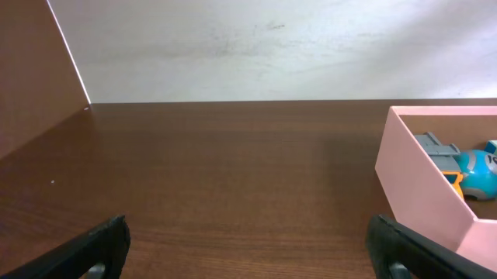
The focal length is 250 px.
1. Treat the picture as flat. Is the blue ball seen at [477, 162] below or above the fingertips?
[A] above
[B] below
A
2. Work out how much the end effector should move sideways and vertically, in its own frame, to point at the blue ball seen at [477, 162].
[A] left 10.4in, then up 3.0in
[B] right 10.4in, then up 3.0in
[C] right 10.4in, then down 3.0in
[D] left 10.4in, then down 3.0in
C
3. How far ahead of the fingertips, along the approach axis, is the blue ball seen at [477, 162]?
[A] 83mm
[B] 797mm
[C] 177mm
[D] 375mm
C
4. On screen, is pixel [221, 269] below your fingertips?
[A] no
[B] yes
B
